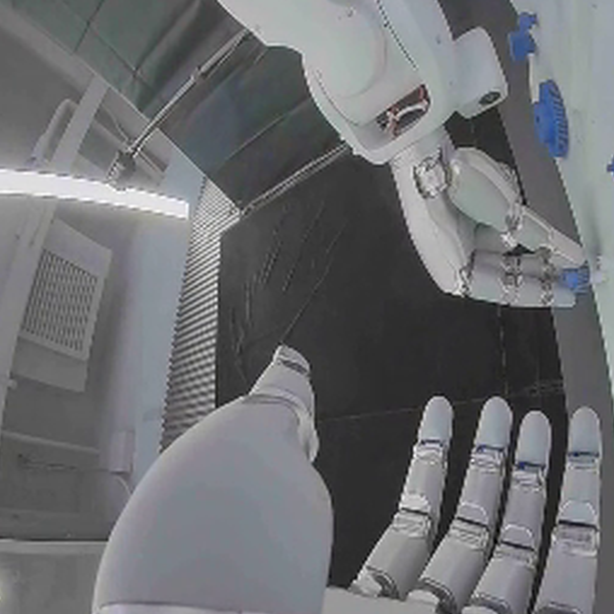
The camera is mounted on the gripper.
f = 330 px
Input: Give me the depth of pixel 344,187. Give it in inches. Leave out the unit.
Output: 47.7
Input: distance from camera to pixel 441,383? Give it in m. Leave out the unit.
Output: 0.810
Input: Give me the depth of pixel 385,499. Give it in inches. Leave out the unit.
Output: 32.7
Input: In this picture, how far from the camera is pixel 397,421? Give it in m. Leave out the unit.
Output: 0.870
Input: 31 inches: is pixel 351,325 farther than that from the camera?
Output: Yes
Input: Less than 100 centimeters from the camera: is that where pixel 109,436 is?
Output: No
